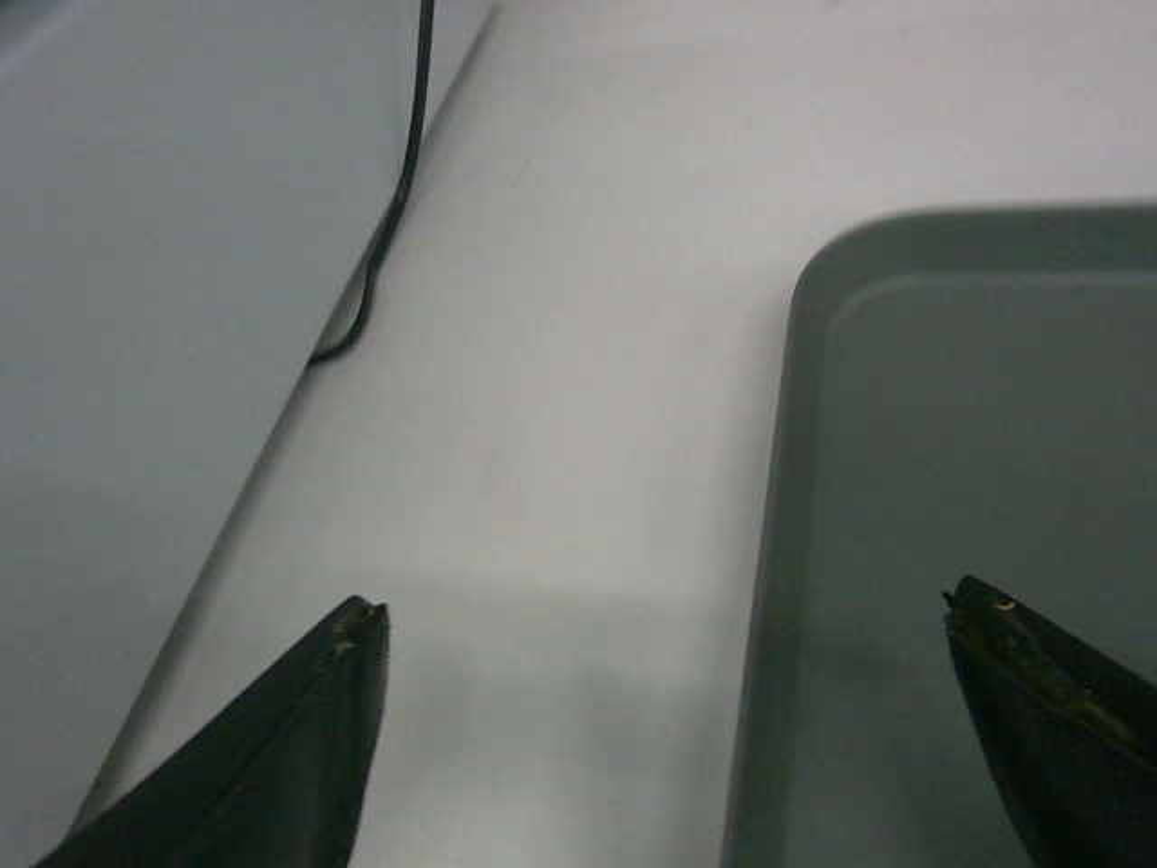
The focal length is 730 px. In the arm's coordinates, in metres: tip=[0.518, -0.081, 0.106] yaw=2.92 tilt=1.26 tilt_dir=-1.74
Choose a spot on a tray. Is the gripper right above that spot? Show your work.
Tray: at (977, 452)
Where the gripper would land: (692, 759)
Error right in the image ~ 0.074 m
Error up in the image ~ 0.061 m
Image right, in the arm's axes = (cos(yaw), sin(yaw)) = (cos(2.92), sin(2.92)) = (-0.976, 0.220)
Image up, in the arm's axes = (-sin(yaw), cos(yaw)) = (-0.220, -0.976)
Move = error right * image right + error up * image up = 0.074 * (-0.976, 0.220) + 0.061 * (-0.220, -0.976) = (-0.086, -0.043) m
Target = tip + move = (0.518, -0.081) + (-0.086, -0.043) = (0.432, -0.124) m
Length of the move = sqrt((-0.086)**2 + (-0.043)**2) = 0.096 m
Lined up (within 0.02 m)? 0.096 >= 0.02, so no
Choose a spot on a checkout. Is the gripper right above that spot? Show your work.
Checkout: at (597, 362)
Where the gripper would land: (692, 759)
Error right in the image ~ -0.016 m
Error up in the image ~ 0.116 m
Image right, in the arm's axes = (cos(yaw), sin(yaw)) = (cos(2.92), sin(2.92)) = (-0.976, 0.220)
Image up, in the arm's axes = (-sin(yaw), cos(yaw)) = (-0.220, -0.976)
Move = error right * image right + error up * image up = -0.016 * (-0.976, 0.220) + 0.116 * (-0.220, -0.976) = (-0.010, -0.117) m
Target = tip + move = (0.518, -0.081) + (-0.010, -0.117) = (0.508, -0.198) m
Length of the move = sqrt((-0.010)**2 + (-0.117)**2) = 0.117 m
Lined up (within 0.02 m)? 0.117 >= 0.02, so no
